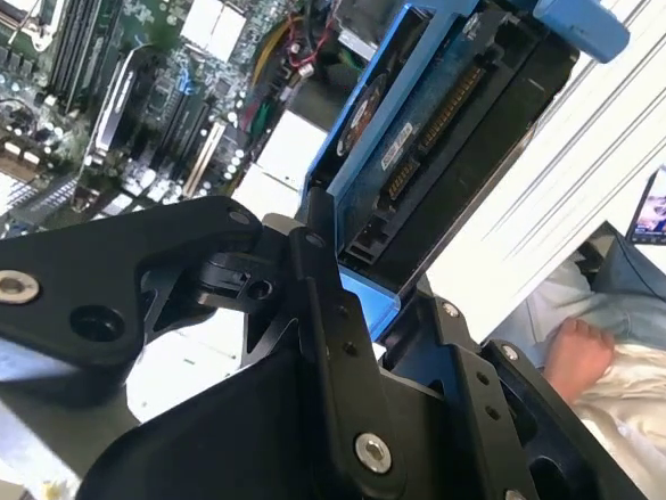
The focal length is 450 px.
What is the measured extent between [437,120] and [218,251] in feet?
0.202

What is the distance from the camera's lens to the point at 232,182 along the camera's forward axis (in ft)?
1.504

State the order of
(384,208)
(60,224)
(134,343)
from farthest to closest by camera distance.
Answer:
(60,224) → (384,208) → (134,343)

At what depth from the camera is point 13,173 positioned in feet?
1.419

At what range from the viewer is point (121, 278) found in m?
0.075

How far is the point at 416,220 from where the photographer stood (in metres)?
0.119

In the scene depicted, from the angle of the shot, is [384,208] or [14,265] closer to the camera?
[14,265]

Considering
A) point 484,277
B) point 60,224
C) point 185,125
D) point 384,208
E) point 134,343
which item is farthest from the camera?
point 484,277

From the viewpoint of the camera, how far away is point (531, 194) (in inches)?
18.96

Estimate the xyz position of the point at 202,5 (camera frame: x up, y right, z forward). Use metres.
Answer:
(0.206, -0.110, 0.378)

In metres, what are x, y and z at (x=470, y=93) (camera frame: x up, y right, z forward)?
(0.037, 0.033, 0.106)

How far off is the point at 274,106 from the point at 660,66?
0.363 meters

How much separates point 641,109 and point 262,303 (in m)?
0.480

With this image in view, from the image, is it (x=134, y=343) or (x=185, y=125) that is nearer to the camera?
(x=134, y=343)

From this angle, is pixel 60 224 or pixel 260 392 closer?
pixel 260 392

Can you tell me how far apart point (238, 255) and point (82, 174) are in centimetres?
35.8

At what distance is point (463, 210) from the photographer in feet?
0.385

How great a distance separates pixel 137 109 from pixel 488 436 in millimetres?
433

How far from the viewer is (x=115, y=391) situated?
67 millimetres

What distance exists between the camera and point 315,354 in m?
0.077

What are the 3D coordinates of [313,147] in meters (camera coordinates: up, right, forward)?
(0.067, -0.012, 0.294)

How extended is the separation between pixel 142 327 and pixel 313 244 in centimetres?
4.9

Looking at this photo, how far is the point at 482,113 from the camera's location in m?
0.106
